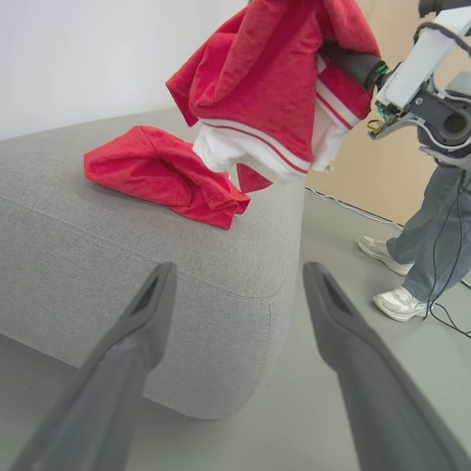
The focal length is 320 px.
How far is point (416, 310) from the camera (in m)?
1.017
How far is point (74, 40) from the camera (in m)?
0.584
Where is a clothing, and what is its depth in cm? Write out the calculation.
Location: (146, 164)
Edges: (101, 145), (248, 202)
Size in pixels = sqrt((248 - 101)^2 + (202 - 145)^2) = 158 px
Actual size ≈ 20.6 cm
Depth = focal length * actual size / size in pixels = 320 * 20.6 / 158 = 41.7 cm
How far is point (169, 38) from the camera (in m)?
0.883
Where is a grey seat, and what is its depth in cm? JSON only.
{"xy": [44, 246], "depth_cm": 38.7}
